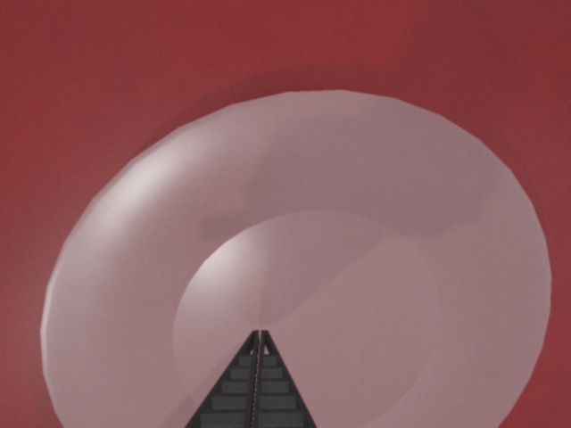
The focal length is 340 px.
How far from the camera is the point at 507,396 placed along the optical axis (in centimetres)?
21.1

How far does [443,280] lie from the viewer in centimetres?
19.5

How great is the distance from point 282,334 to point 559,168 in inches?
7.12

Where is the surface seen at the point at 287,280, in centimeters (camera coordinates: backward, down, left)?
(-18.4, 3.6, -0.1)

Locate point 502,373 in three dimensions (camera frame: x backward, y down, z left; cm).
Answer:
(-20.8, 9.7, -13.2)

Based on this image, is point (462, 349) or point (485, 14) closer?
point (485, 14)

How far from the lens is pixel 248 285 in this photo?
18.2 cm

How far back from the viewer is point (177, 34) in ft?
0.48

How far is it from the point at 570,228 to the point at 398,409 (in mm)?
153

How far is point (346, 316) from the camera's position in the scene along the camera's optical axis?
19.5 cm

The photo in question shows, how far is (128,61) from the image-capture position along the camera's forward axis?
0.15 meters

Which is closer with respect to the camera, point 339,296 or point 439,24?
point 439,24

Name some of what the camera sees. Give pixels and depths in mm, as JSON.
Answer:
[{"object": "plate", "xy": [307, 255], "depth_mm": 181}]

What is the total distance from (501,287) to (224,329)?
157mm

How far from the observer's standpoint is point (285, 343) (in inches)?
7.68

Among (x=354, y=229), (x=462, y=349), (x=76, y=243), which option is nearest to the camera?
(x=76, y=243)

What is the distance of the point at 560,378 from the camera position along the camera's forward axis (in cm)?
23.9

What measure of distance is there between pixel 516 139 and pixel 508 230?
0.160ft
